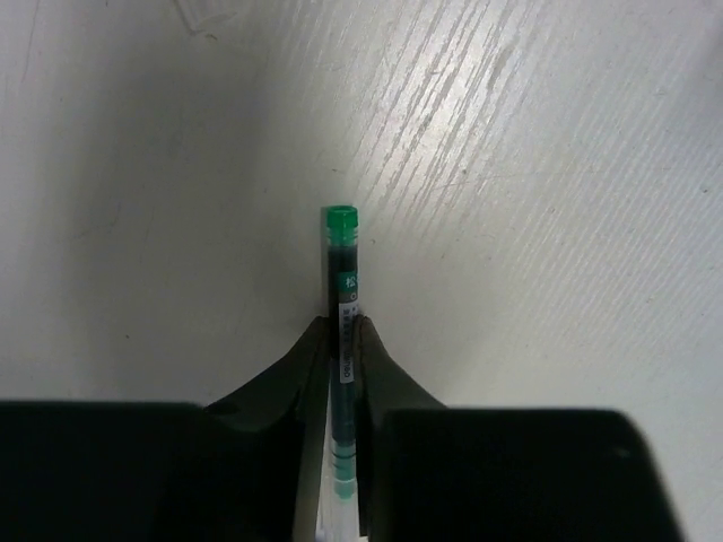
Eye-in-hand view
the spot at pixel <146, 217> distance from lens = 129 mm
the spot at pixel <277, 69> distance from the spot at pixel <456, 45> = 49 mm
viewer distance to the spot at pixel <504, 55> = 121 mm
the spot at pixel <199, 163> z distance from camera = 125 mm
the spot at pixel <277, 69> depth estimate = 117 mm
